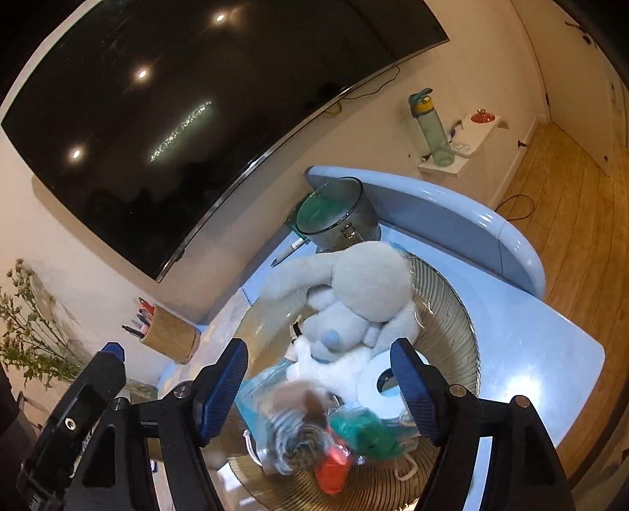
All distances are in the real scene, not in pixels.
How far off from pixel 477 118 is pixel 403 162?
1.453ft

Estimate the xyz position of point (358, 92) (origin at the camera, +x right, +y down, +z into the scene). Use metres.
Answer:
(0.102, -0.462, 0.463)

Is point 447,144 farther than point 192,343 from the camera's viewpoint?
Yes

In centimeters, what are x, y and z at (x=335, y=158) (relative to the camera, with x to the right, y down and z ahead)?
(4.4, -28.8, 53.2)

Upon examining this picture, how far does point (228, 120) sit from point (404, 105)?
20.57 inches

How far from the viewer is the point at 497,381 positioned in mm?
162

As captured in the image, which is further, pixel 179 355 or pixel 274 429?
pixel 179 355

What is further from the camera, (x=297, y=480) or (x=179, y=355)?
(x=179, y=355)

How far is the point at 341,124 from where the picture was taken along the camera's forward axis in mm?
493

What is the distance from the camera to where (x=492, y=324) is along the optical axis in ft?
0.633

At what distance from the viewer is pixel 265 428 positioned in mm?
207

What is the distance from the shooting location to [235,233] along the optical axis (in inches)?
19.86

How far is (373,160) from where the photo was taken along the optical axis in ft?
1.914

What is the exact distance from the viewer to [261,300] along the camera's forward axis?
0.307 meters

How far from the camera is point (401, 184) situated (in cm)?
25.9

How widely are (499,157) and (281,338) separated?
4.602 feet

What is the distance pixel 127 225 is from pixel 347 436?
1.368ft
